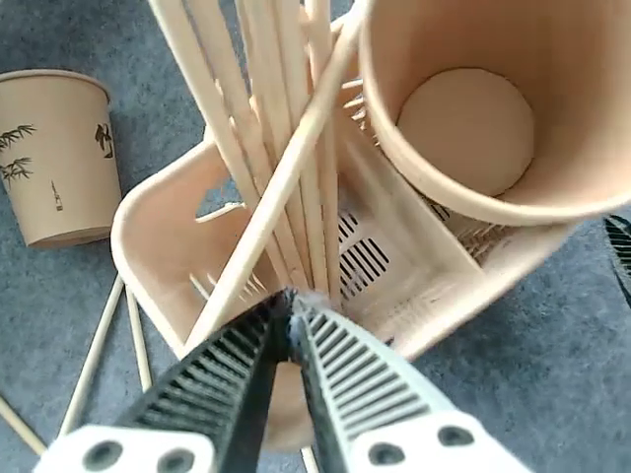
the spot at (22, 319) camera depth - 11.4 inches.
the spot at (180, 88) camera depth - 11.8 inches.
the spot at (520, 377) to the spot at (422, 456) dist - 8.0 inches.
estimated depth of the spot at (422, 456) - 2.8 inches.
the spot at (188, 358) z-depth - 4.0 inches.
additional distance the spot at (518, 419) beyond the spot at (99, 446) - 6.7 inches.
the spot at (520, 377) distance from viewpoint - 9.7 inches.
